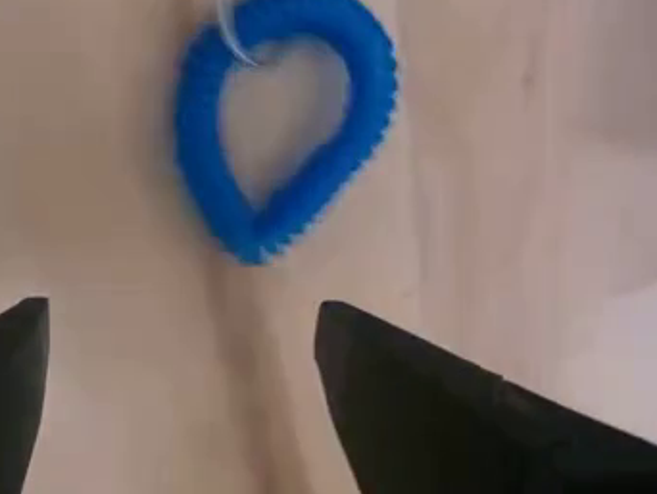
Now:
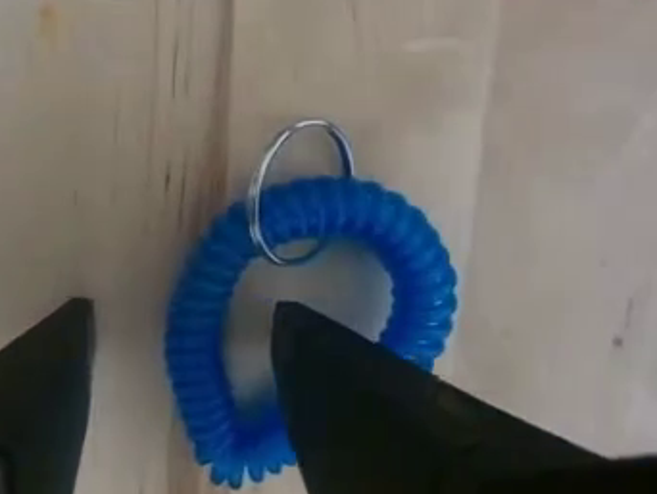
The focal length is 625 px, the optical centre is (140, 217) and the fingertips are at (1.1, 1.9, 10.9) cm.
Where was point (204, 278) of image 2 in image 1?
[196, 92]
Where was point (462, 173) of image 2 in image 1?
out of view
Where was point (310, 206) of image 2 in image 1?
[270, 13]
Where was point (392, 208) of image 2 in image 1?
[334, 2]
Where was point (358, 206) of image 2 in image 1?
[307, 6]
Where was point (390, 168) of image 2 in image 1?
out of view
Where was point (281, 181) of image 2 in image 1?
out of view
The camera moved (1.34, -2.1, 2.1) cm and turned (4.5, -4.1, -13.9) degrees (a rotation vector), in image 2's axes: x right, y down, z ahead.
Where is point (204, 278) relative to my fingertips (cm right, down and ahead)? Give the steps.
Match in image 1: (196, 92)
Lens distortion: small
Without the rotation = (196, 92) rotated by (-4.5, 4.1, 13.9) degrees = (263, 163)
Parallax in y = 163 − 278 = -115 px
Pixels from centre = 163 − 217 = -54 px
Depth = (focal length × move down − pixels from centre × move ahead) ÷ parallax = (625 × (-2.1) − (-54) × 2.1) ÷ (-115) = (-1312.5 − (-113.4)) ÷ (-115) = -1199.1 ÷ (-115) = 10.4 cm
Right of the camera = (x − centre x) × depth ÷ focal length = (204 − 140) × 10.4 ÷ 625 = 1.1 cm
Down from the camera = (y − centre y) × depth ÷ focal length = (278 − 217) × 10.4 ÷ 625 = 1.0 cm
From the fingertips = (right, down, depth) − fingertips = (1.1, 1.0, 10.4) − (1.1, 1.9, 10.9) = (0.0, -0.9, -0.5) cm
Between the fingers? yes
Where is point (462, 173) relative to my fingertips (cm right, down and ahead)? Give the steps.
Match in image 1: out of view, so can't triangulate
Depth by eye ≈ 10.4 cm
Right of the camera = (x − centre x) × depth ÷ focal length = (462 − 140) × 10.4 ÷ 625 = 5.4 cm
Down from the camera = (y − centre y) × depth ÷ focal length = (173 − 217) × 10.4 ÷ 625 = -0.7 cm
From the fingertips = (right, down, depth) − fingertips = (5.4, -0.7, 10.4) − (1.1, 1.9, 10.9) = (4.3, -2.6, -0.5) cm
Between the fingers? no
